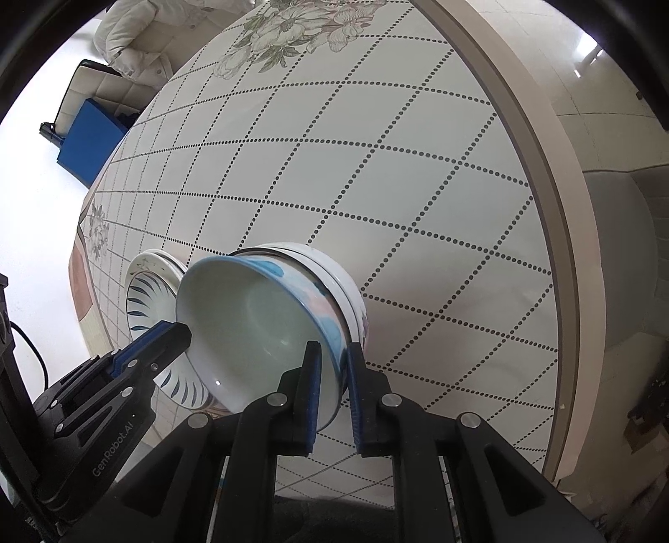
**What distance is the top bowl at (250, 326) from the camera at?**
6.7 in

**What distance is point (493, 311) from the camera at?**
6.3 in

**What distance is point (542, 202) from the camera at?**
5.1 in

